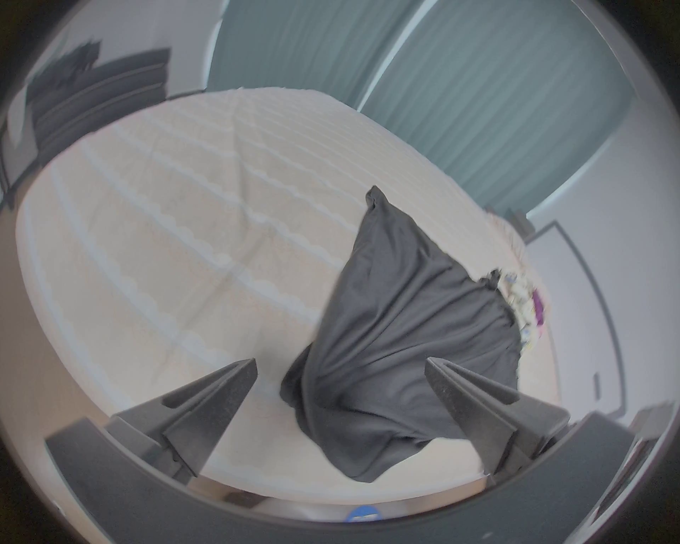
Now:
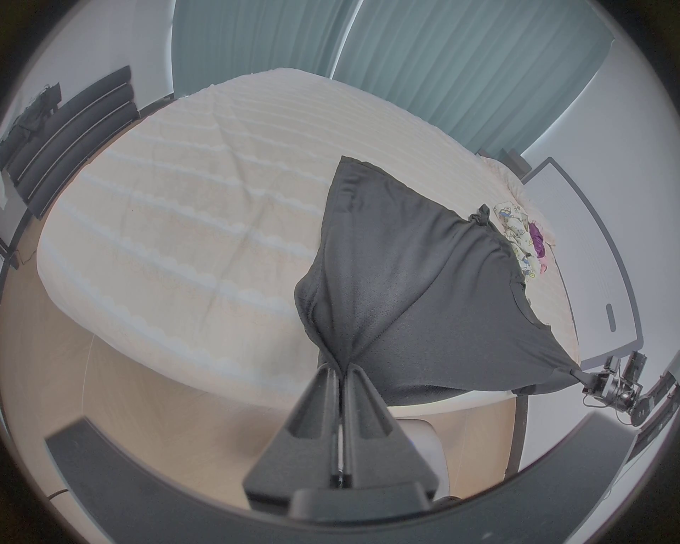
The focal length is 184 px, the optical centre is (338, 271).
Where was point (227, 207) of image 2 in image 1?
[216, 229]
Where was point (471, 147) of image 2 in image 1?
[480, 202]
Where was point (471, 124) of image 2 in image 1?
[484, 180]
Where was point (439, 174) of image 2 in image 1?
[453, 229]
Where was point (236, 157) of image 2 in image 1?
[243, 169]
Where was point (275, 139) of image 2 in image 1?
[293, 158]
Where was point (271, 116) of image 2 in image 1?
[294, 134]
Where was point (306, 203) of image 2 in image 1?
[314, 244]
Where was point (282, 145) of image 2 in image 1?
[299, 167]
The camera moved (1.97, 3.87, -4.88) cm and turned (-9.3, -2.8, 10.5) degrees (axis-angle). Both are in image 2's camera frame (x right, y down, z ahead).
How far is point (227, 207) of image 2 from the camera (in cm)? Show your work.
Match in image 1: (216, 229)
Lens distortion: too large to triangulate
Estimated depth ≈ 22.1 cm
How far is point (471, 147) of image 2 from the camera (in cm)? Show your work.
Match in image 1: (480, 202)
Lens distortion: too large to triangulate
Estimated depth ≈ 123.1 cm
